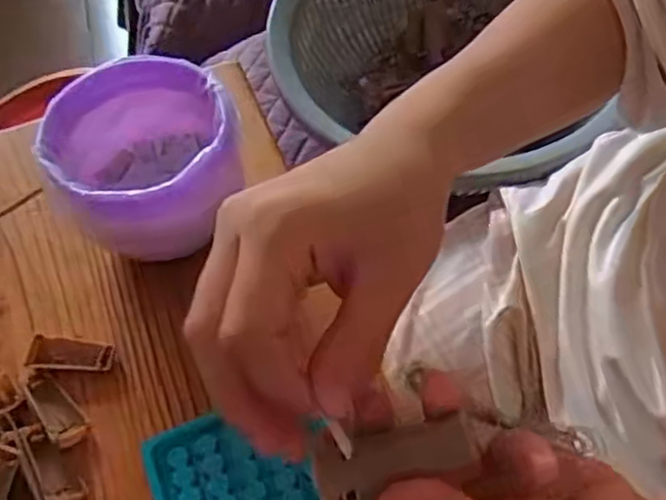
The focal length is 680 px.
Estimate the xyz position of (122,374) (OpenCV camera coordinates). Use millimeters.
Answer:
(-121, 72, 393)

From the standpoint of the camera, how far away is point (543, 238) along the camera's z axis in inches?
15.82

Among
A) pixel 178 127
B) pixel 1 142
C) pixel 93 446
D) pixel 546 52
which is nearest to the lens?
pixel 546 52

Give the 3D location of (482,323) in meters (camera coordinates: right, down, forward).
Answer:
(0.088, 0.043, 0.399)

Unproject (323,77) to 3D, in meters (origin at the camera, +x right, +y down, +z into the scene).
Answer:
(-0.008, -0.150, 0.588)

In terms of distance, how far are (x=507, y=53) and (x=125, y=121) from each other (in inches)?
10.02

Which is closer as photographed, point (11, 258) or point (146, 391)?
point (146, 391)

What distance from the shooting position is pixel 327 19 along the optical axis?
633 millimetres

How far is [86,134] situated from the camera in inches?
16.56

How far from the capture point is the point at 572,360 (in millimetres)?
376

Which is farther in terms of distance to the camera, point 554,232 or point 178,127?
point 178,127

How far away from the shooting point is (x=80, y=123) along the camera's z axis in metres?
0.414

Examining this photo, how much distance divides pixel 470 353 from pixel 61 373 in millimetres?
238

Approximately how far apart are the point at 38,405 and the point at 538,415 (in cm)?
28.0

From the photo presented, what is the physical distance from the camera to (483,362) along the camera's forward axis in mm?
401

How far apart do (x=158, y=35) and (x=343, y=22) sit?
0.828 feet

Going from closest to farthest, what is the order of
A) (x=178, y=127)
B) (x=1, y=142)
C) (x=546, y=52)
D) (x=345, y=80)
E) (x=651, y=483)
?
(x=546, y=52), (x=651, y=483), (x=178, y=127), (x=1, y=142), (x=345, y=80)

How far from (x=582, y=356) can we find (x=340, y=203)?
222mm

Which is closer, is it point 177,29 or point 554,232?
point 554,232

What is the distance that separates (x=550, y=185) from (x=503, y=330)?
0.098 metres

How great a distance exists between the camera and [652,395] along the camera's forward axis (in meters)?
0.324

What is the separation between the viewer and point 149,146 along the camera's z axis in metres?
0.451

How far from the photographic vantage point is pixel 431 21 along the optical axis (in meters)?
0.559
